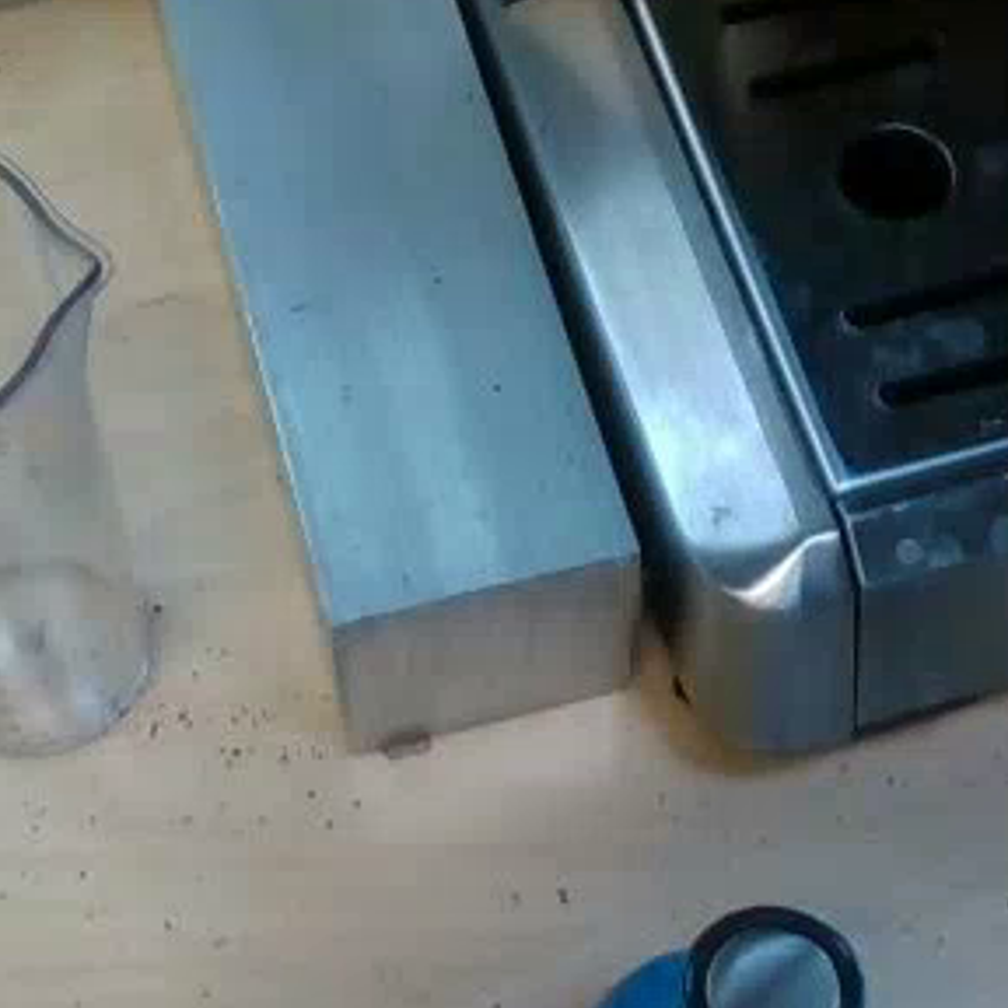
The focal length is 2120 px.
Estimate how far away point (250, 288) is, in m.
0.350
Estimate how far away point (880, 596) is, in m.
0.326
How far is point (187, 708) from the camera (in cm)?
37.6
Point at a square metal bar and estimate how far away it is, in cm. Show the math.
Location: (390, 313)
Endpoints: (243, 326), (534, 250)
Size in the image = √((534 − 243)² + (326 − 250)²) = 301 px
Real size ≈ 5.0 cm
Depth = focal length × real size ÷ size in the image = 2120 × 5.0 ÷ 301 = 35.2 cm
